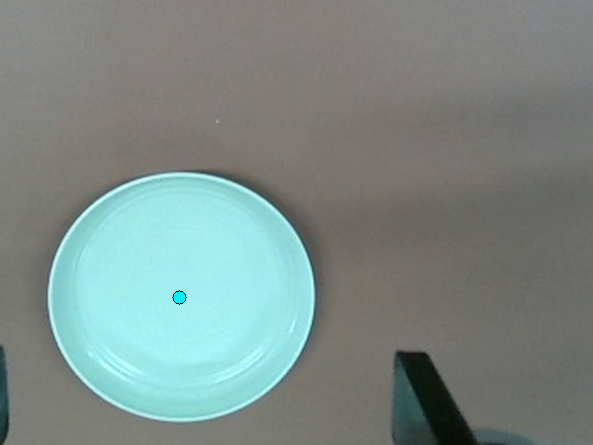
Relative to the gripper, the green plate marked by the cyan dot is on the left.
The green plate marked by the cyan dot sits twenty inches from the camera.
